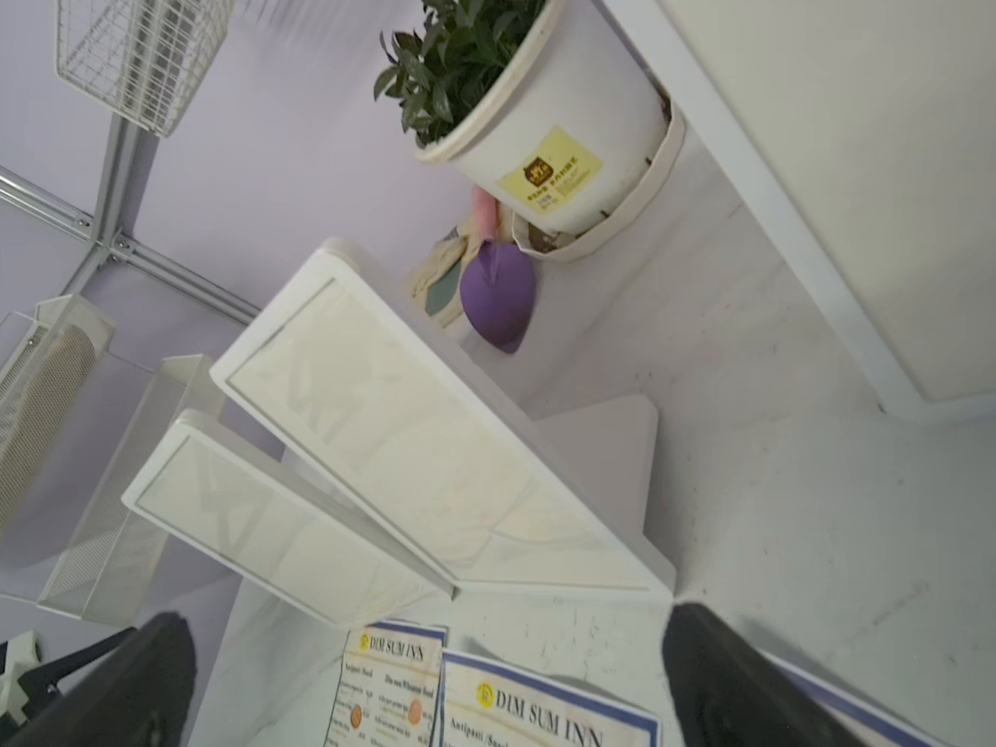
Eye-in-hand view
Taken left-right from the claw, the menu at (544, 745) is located 6.1 cm to the right.
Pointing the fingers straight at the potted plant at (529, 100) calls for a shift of 6.5 cm to the right and 7.6 cm up.
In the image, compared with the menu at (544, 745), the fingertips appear higher.
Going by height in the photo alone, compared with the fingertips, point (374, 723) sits lower.
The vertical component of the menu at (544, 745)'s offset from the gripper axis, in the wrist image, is 19.9 cm down.
